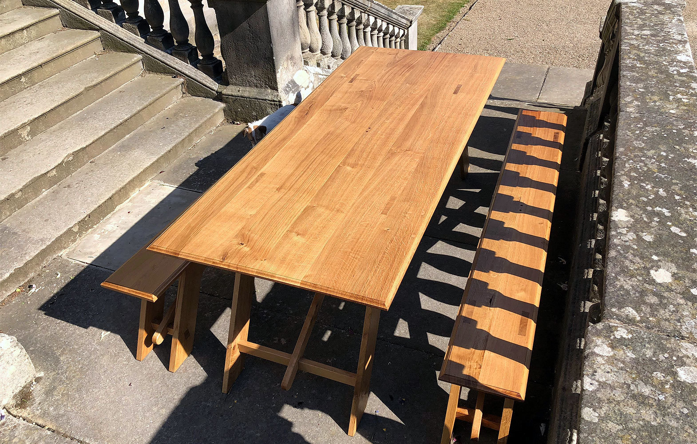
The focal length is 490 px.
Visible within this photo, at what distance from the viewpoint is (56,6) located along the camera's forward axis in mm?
4832

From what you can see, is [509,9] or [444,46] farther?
[509,9]

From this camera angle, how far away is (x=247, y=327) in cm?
266

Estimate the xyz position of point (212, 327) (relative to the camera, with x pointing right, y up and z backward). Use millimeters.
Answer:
(-808, -629, -2926)

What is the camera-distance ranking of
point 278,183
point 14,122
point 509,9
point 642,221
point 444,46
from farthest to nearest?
point 509,9
point 444,46
point 14,122
point 278,183
point 642,221

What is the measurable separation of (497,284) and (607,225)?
30.3 inches

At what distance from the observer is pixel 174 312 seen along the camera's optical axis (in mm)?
2807

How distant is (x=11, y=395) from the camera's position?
2.50 metres

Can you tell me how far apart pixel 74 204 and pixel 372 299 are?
287 cm

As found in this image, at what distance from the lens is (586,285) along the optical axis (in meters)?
2.54

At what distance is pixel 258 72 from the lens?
4523mm

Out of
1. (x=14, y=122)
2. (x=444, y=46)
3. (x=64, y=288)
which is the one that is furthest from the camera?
(x=444, y=46)

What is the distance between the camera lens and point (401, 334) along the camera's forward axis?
2.82m

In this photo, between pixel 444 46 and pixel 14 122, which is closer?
pixel 14 122

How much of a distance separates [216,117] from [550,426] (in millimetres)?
3891

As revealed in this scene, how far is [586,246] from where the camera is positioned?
9.06 ft

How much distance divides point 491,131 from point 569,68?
1.98 meters

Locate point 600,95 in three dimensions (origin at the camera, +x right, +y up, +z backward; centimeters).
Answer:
(195, 98, -380)

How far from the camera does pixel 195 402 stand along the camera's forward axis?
2.52m

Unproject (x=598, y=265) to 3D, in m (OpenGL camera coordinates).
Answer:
(1.11, -0.19, -2.19)

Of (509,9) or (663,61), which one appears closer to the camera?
(663,61)

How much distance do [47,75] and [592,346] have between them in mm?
4846

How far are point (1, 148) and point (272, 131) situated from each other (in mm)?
2424
